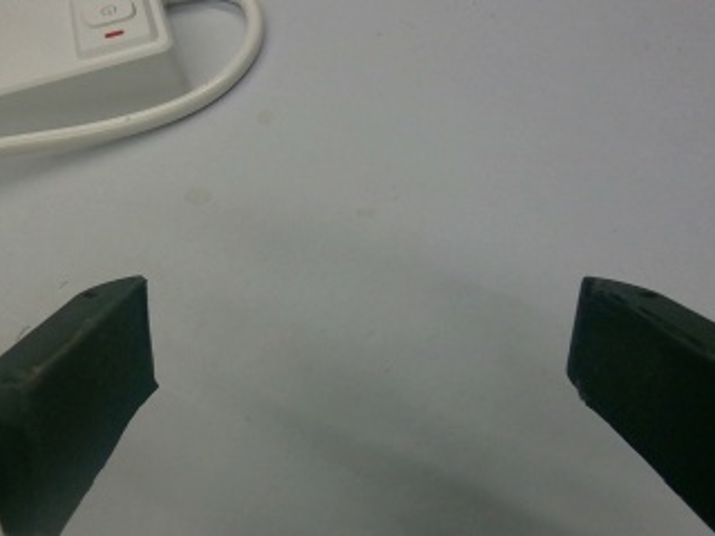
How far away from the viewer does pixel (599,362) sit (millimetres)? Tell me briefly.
In camera coordinates, pixel (599,362) has a depth of 88 mm.
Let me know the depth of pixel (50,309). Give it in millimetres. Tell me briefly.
The estimated depth of pixel (50,309) from the camera is 140 mm.
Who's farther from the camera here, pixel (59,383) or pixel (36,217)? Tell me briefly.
From the camera's viewpoint, the farther of pixel (59,383) and pixel (36,217) is pixel (36,217).
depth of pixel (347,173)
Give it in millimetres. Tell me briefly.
Seen from the camera, pixel (347,173) lies at a depth of 168 mm.
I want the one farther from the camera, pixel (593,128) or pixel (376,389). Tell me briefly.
Of pixel (593,128) and pixel (376,389), the one with the larger depth is pixel (593,128).
